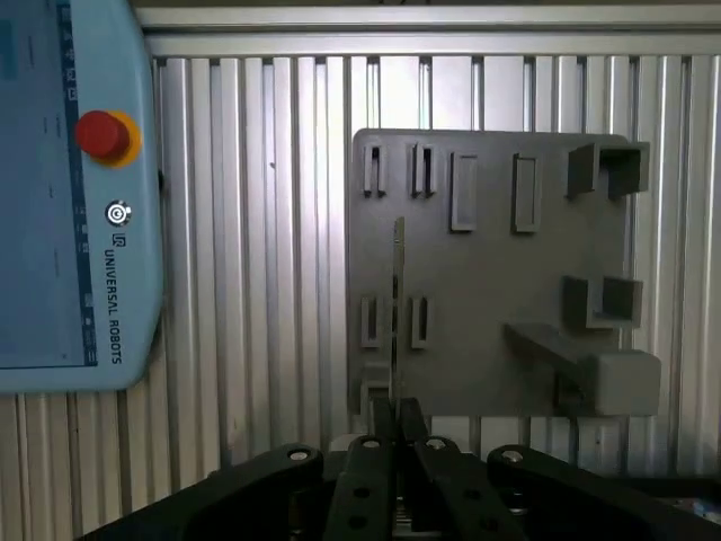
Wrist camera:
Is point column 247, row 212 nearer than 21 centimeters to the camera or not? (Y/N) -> N
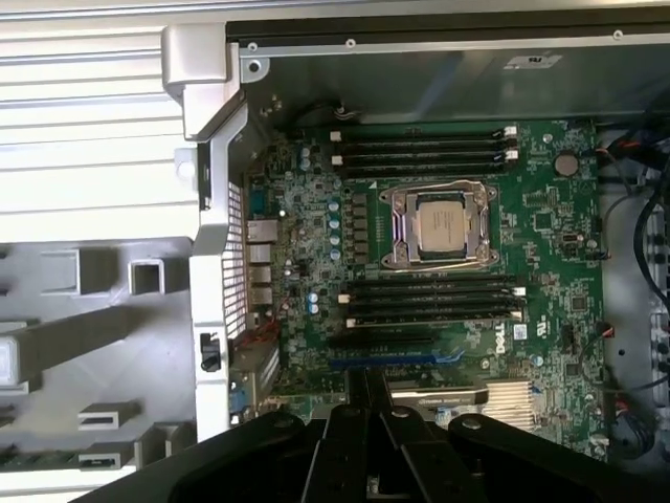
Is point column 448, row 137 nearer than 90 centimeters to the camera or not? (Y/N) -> Y
